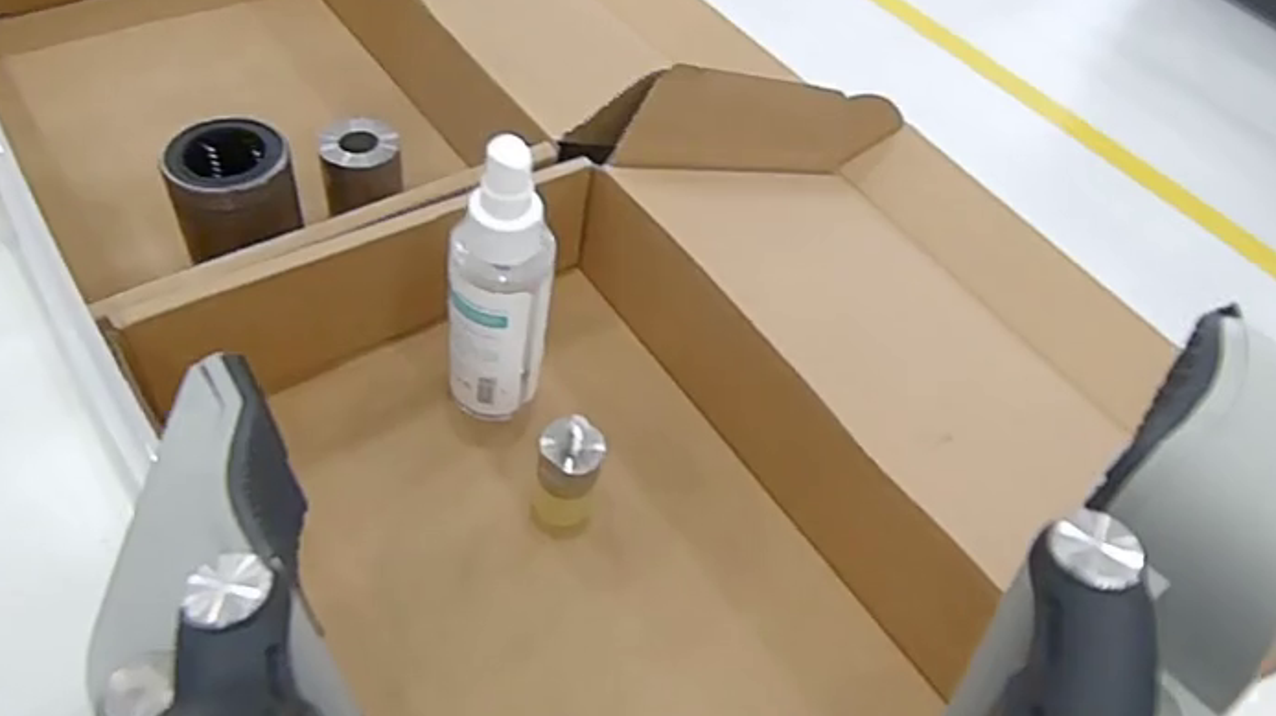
<question>Counting sideways only, which of the bottle at column 501, row 297 or the dark cylinder at column 231, row 186 sits farther from the right side of the frame?
A: the dark cylinder B: the bottle</question>
<answer>A: the dark cylinder</answer>
<question>If the camera were centred on the dark cylinder at column 231, row 186 and should pan to centre the bottle at column 501, row 297, which pan direction would be an error, left or right?
A: left B: right</question>
<answer>A: left</answer>
<question>In a coordinate system for this image where y increases upward, would the bottle at column 501, row 297 get a higher y value than the dark cylinder at column 231, row 186?
A: no B: yes</question>
<answer>A: no</answer>
<question>Scanning this image left to right, as in English, would you reach the grey cylinder at column 361, row 166 before or after the centre?
A: after B: before</question>
<answer>B: before</answer>
